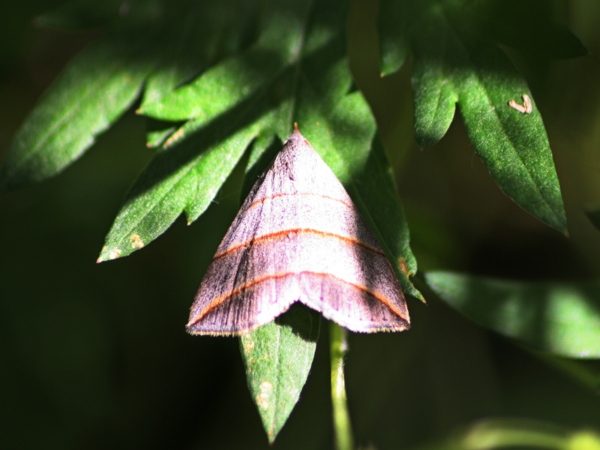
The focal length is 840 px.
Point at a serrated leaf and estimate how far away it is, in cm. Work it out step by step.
Location: (172, 190)
Opposite edges: (99, 257), (250, 128)
Apparent size = √((250 − 99)² + (257 − 128)²) = 199 px
Actual size ≈ 1.3 cm
Depth = focal length × actual size ÷ apparent size = 840 × 1.3 ÷ 199 = 5.5 cm
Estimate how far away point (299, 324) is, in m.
0.052
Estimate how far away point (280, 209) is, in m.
0.052
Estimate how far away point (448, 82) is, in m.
0.055
